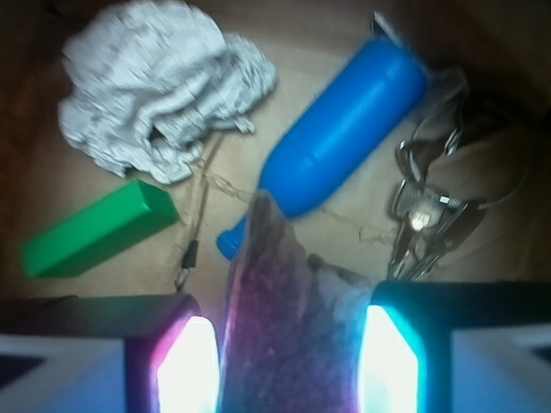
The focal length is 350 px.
Operator: From end to end, how long is the green rectangular block?
(A) 2 centimetres
(B) 7 centimetres
(C) 1 centimetre
(D) 3 centimetres
Robot: B
Operator: Guess how far the green rectangular block is from the lens.
(A) 8 centimetres
(B) 5 centimetres
(C) 23 centimetres
(D) 14 centimetres
Robot: D
